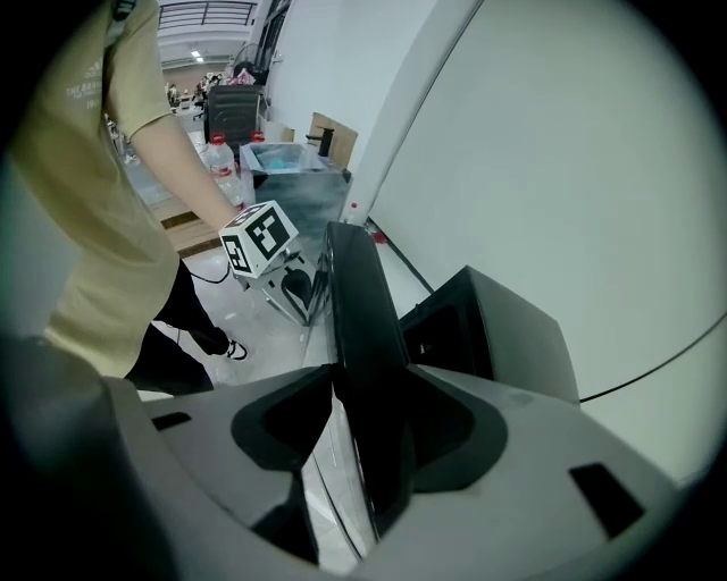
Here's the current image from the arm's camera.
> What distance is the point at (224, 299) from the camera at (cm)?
About 102.7 centimeters.
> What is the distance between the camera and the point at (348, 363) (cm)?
About 10.0 centimeters.
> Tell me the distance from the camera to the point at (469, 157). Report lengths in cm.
About 60.8 centimeters.
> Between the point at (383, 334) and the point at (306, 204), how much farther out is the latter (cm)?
About 76.0 centimeters.
